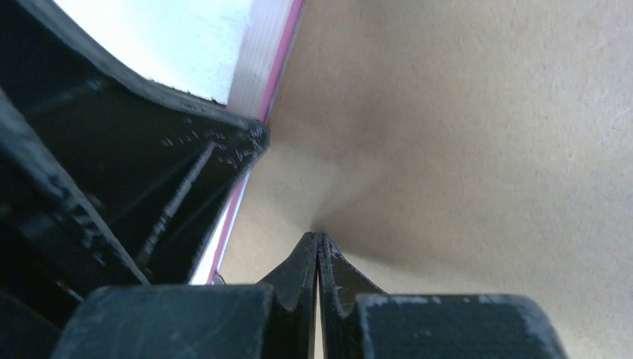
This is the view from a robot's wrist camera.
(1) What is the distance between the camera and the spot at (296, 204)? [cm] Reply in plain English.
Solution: The spot at (296, 204) sits about 15.3 centimeters away.
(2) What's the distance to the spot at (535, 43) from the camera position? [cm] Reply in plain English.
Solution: The depth is 9.8 centimeters.
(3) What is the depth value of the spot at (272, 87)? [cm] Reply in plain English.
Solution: 13.6 centimeters, roughly.
